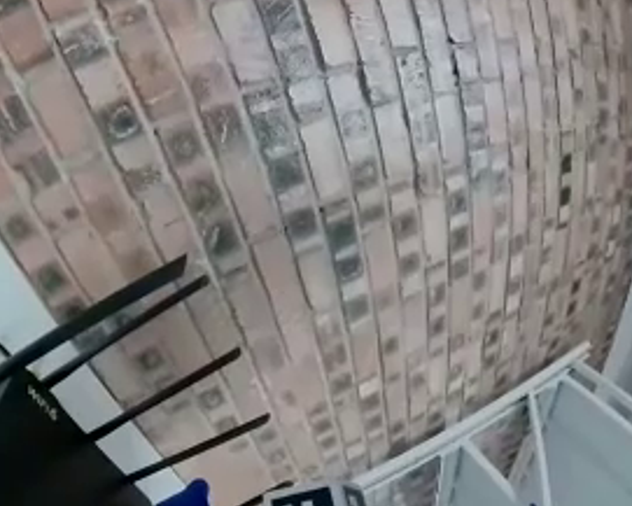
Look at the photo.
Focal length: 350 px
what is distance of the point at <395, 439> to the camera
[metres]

0.895 m

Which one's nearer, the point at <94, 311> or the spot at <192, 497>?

the point at <94, 311>

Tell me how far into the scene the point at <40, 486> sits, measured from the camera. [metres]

0.175 m

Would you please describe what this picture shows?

A tilted view of a weathered brick wall, with a black device with several antennas at the lower left and a pale metal frame at the lower right.

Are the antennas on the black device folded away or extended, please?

Extended outward

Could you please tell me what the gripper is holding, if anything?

The gripper doesn't appear to be holding anything that can be seen here.

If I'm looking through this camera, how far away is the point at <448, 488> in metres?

1.044 m

